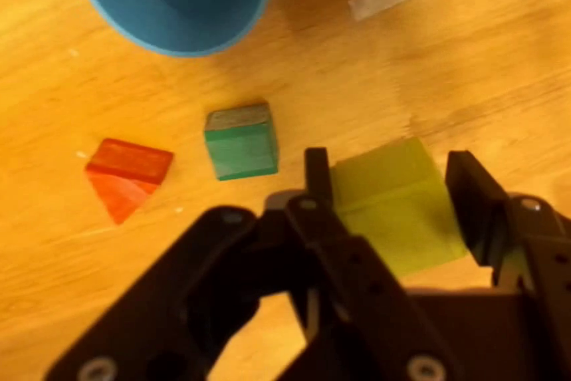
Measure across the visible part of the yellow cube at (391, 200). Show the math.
Actual span ≈ 4.1 cm
Edges: (373, 149), (416, 272)
Apparent span = √((416 − 373)² + (272 − 149)²) = 130 px
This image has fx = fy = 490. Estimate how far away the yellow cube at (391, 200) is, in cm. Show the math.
Depth = focal length × actual span / apparent span = 490 × 4.1 / 130 = 15.5 cm
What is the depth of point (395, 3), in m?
0.281
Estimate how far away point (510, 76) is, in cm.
30.3
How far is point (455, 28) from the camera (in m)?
0.288
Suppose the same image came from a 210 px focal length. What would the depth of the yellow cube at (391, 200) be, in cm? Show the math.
Depth = focal length × actual span / apparent span = 210 × 4.1 / 130 = 6.6 cm
